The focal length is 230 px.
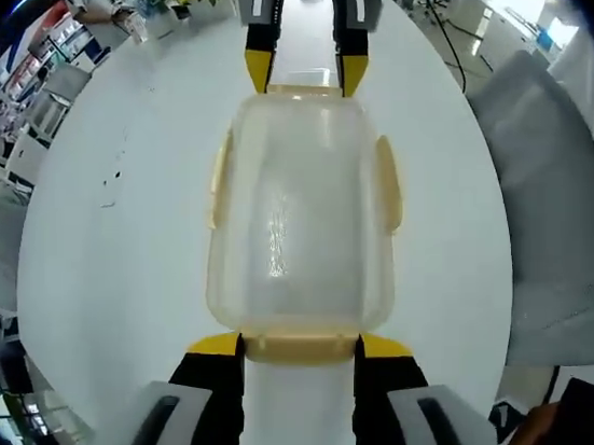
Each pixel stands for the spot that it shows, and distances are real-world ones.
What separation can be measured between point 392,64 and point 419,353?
0.445m

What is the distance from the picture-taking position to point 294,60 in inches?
12.81

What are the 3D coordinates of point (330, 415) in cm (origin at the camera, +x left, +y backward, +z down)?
(-3.4, -17.5, 20.4)

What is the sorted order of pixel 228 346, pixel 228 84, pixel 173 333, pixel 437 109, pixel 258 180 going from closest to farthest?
pixel 228 346
pixel 258 180
pixel 173 333
pixel 437 109
pixel 228 84

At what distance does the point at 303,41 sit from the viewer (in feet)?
1.142

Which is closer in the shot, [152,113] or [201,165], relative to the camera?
[201,165]

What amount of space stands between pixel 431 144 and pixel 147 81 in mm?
594

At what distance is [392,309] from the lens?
0.669 feet

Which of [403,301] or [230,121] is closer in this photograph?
[403,301]

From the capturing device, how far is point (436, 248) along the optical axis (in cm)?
21.7

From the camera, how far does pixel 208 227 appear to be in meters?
0.247

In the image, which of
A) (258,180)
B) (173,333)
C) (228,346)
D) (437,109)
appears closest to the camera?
(228,346)

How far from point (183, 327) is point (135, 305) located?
0.275ft

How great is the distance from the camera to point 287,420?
177 millimetres

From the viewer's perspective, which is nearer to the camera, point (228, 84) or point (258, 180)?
point (258, 180)

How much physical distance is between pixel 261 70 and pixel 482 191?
0.297 meters

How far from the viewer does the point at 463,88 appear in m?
0.285

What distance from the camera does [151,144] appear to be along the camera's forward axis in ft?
0.983

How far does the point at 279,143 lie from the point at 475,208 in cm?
24.9

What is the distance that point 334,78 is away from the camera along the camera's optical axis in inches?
11.92

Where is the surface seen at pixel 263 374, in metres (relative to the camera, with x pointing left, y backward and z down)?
(0.035, -0.196, 0.156)

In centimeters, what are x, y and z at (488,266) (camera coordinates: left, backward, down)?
(-23.4, -20.1, 5.2)

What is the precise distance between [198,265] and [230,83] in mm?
294
